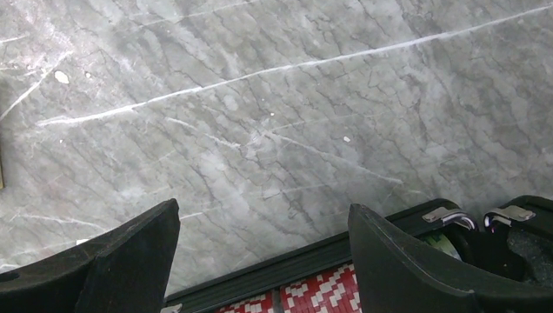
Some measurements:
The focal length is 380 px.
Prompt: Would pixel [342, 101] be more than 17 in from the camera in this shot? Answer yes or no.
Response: No

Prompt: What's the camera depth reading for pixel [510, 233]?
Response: 7.9 in

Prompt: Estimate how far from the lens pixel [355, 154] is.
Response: 9.3 in

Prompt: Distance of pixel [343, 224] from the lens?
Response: 9.8 in

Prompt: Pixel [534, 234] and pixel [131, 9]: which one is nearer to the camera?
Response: Pixel [534, 234]

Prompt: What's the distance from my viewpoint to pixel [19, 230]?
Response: 9.4 in

